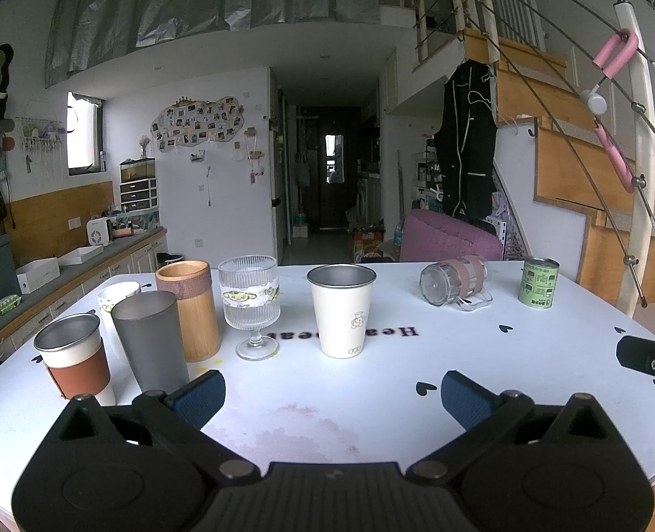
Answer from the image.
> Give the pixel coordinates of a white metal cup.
x=342, y=312
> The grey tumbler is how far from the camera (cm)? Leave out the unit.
27.1
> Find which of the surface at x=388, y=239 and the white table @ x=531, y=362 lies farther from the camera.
surface at x=388, y=239
